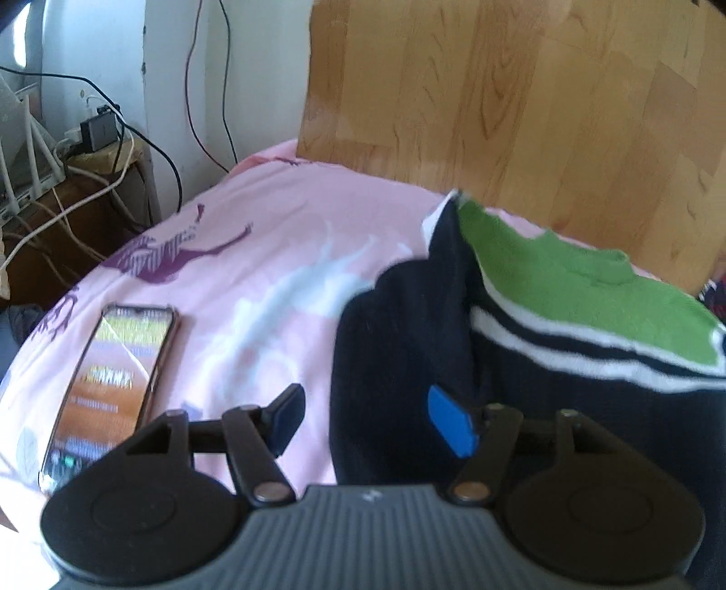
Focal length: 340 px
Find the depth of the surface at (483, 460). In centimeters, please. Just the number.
6.8

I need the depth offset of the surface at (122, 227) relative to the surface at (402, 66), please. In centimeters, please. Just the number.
6.6

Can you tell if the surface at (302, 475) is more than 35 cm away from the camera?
no

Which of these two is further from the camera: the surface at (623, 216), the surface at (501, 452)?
surface at (623, 216)

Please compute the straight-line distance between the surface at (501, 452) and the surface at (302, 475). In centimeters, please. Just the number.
12.6

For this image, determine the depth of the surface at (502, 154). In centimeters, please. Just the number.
40.8

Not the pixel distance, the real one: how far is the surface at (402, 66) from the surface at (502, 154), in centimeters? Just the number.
18.3

